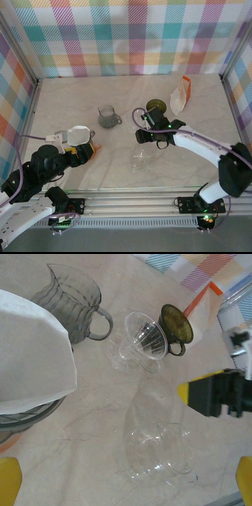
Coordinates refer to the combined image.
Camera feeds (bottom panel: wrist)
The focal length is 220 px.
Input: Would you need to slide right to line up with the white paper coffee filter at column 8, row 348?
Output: no
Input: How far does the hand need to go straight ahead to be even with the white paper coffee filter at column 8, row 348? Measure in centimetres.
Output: 10.4 centimetres more.
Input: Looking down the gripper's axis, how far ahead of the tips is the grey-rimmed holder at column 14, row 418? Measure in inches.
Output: Around 2.0 inches forward.
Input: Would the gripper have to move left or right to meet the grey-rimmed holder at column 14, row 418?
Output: Hmm, left.
